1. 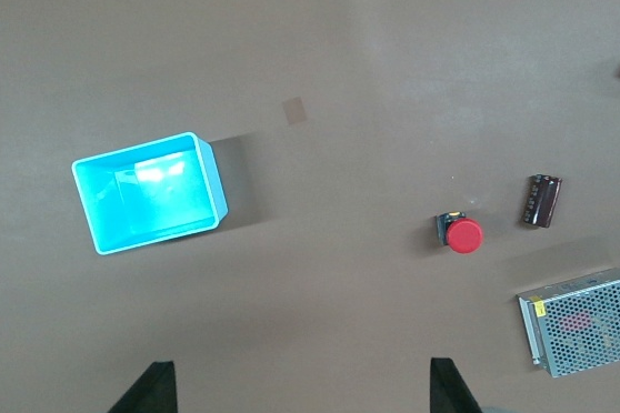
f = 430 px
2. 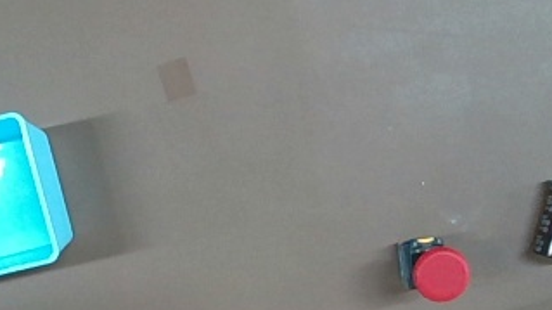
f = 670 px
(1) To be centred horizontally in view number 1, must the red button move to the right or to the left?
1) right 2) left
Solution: 2
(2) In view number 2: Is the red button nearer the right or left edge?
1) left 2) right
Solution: 2
